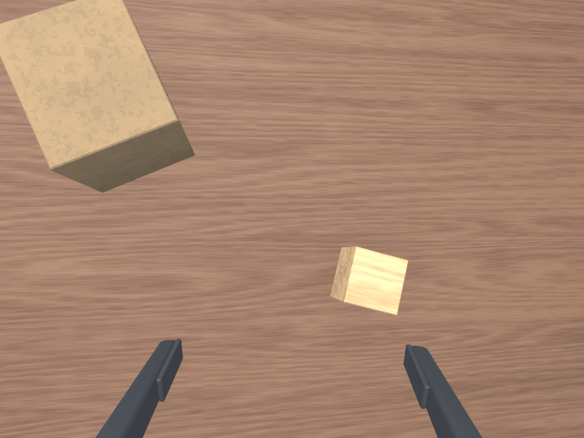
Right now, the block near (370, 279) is 5 inches from the gripper tips.
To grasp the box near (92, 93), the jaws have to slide left.
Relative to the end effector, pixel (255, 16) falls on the left.
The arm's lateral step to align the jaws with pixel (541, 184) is 8 inches to the right.
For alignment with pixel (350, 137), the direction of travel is right.
